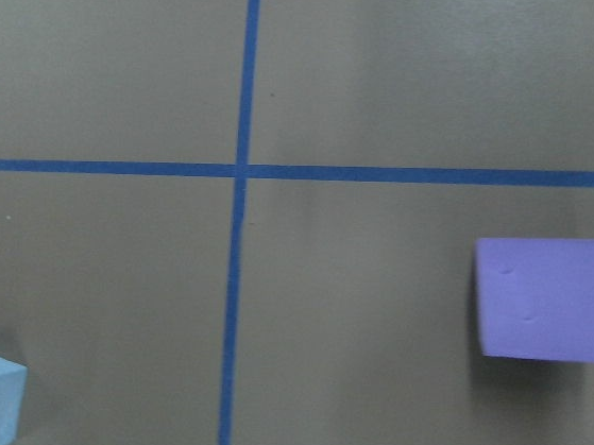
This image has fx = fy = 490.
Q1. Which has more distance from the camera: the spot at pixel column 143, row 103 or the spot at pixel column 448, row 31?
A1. the spot at pixel column 143, row 103

